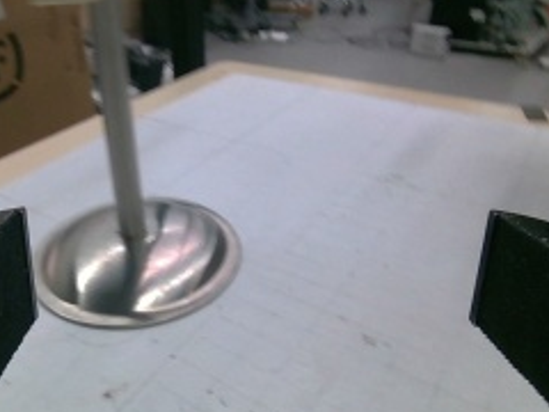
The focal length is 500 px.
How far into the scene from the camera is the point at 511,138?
54.1cm

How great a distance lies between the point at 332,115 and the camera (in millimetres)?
586

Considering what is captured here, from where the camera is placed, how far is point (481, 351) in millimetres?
291

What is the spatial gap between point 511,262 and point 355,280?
245mm

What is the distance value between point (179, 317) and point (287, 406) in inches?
3.38

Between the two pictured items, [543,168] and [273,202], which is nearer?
[273,202]

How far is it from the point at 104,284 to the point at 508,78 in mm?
2920

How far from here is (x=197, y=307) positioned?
305 millimetres

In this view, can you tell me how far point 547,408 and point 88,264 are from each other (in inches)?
10.75

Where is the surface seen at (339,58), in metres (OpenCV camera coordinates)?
(0.388, -0.911, 3.150)

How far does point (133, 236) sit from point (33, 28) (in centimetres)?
160.3

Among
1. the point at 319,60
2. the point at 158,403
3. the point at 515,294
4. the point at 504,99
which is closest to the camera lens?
the point at 515,294

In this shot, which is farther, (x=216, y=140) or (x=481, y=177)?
(x=216, y=140)

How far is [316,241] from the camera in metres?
0.371

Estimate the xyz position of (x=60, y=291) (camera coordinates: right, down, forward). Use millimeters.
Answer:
(-138, 55, 304)

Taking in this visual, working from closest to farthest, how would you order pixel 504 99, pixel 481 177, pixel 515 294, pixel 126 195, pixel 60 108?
1. pixel 515 294
2. pixel 126 195
3. pixel 481 177
4. pixel 60 108
5. pixel 504 99

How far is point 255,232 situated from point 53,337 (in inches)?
6.45

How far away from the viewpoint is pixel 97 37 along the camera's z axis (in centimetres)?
26.3

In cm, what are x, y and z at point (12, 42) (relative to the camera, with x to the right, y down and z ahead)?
(-87.9, -55.2, 155.9)

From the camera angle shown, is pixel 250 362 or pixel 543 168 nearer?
pixel 250 362

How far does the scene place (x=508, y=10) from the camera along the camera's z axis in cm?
320.1

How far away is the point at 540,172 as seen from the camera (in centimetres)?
47.7

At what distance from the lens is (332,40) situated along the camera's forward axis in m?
3.514
